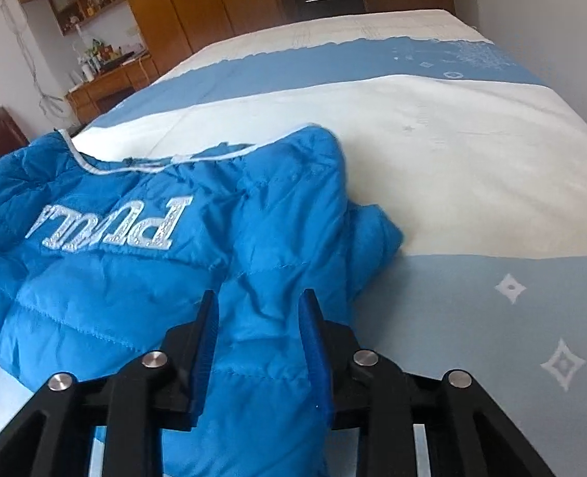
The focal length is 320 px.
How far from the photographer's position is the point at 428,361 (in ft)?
0.52

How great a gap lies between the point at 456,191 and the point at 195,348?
24.3cm

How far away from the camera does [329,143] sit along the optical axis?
25.5 cm

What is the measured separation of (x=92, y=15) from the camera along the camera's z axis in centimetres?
205.3

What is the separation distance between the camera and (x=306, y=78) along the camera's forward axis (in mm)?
513

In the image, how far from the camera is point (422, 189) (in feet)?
0.85

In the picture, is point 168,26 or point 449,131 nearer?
point 449,131

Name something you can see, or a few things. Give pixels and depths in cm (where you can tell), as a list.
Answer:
- desk [112,81]: 222.4 cm
- blue puffer jacket [133,274]
- bed [491,154]: 26.7 cm

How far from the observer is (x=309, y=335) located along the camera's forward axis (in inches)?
3.80

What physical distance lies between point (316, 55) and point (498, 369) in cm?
66.3

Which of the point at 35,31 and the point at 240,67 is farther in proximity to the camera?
the point at 35,31

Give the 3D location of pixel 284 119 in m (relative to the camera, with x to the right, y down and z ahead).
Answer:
(-0.010, -0.161, 0.414)

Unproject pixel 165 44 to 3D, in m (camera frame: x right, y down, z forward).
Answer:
(-0.948, -1.476, 1.971)

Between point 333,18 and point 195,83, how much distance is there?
2.076 ft

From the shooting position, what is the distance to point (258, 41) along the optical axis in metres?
0.89

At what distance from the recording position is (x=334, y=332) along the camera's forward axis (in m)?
0.10

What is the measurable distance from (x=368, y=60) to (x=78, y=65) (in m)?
3.27

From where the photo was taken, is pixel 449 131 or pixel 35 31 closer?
pixel 449 131
